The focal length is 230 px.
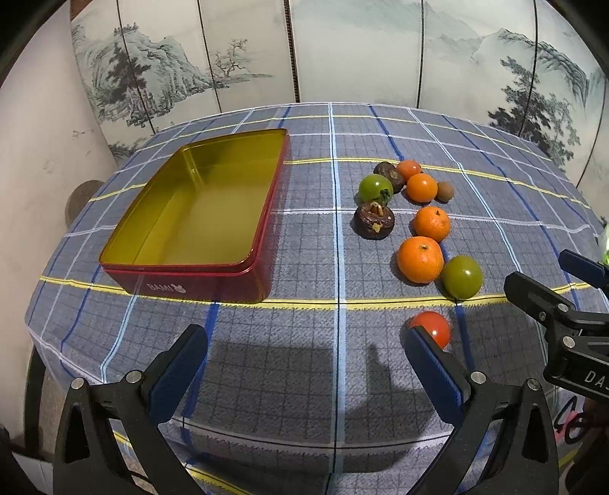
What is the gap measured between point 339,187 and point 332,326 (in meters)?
0.171

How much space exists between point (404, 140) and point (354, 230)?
257 millimetres

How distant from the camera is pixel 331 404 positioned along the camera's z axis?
130 millimetres

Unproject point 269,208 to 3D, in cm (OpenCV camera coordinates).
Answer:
(-2.9, -4.0, 18.6)

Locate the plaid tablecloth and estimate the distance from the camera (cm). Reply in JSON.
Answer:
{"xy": [304, 361], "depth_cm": 15.3}

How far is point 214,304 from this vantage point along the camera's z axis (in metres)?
0.187

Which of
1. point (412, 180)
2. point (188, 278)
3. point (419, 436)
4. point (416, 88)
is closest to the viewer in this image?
point (419, 436)

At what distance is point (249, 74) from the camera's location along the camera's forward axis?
0.780 meters

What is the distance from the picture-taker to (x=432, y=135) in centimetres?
37.5

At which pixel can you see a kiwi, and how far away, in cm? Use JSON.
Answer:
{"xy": [444, 190], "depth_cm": 23.3}

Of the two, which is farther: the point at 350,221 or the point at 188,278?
the point at 350,221

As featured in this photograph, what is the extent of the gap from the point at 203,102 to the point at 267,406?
1.348 m

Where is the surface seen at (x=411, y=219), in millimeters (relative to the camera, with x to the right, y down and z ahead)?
(113, -41, 229)

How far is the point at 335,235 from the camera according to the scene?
224mm

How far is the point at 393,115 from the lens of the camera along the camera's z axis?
1.470 ft

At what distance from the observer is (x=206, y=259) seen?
218 mm

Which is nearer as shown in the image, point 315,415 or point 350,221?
point 315,415

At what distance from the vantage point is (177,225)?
10.03 inches

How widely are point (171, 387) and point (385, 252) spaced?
0.636ft
